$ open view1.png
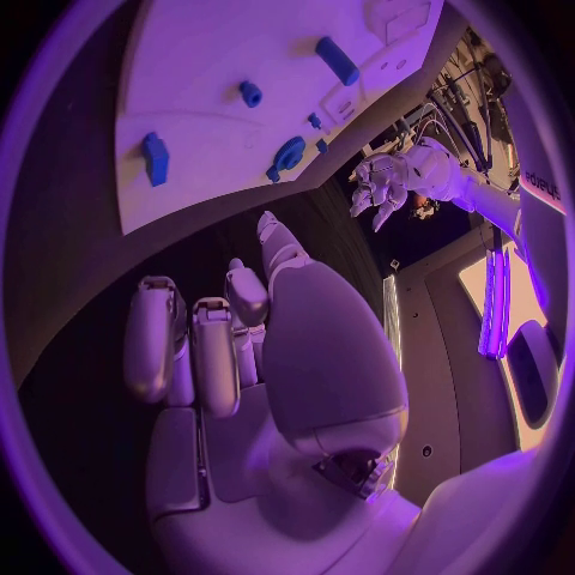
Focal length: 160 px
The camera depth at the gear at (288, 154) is 0.7 ft.
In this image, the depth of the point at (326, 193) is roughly 5.8 ft.
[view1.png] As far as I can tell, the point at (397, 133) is 3.4 ft from the camera.
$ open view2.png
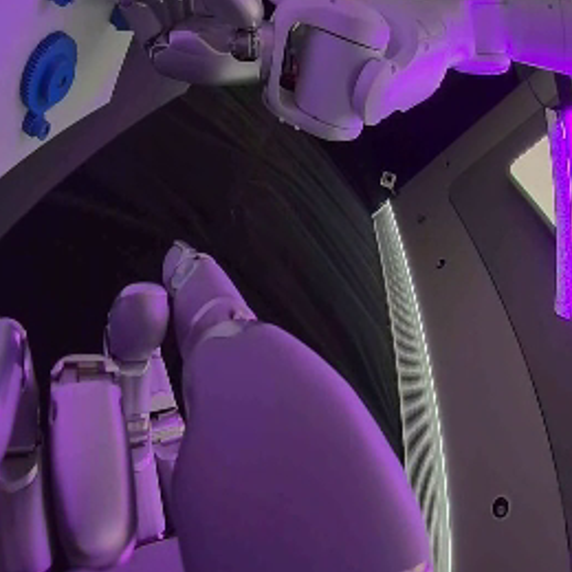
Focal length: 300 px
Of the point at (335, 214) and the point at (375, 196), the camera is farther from the point at (375, 196).
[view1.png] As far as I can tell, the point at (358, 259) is 6.3 ft from the camera.
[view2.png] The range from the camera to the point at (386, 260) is 8.6 ft.
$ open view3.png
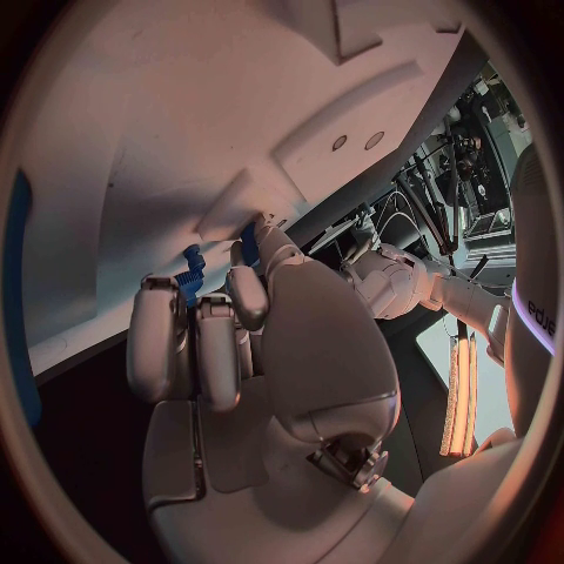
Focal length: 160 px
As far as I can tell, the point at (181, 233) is 0.3 ft from the camera.
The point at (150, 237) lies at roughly 0.2 ft from the camera.
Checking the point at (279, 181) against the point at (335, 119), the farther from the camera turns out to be the point at (279, 181).
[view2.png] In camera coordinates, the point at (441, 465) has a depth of 4.3 ft.
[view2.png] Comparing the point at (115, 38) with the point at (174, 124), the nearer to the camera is the point at (115, 38).
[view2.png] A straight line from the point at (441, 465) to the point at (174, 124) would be 5.8 ft long.
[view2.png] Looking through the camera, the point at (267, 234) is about 4.3 ft away.
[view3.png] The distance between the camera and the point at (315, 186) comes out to 0.5 ft.
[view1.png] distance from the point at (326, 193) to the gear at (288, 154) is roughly 5.9 ft
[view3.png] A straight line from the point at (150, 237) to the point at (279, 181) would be 0.3 ft long.
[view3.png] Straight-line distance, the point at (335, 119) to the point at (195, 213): 0.3 ft.
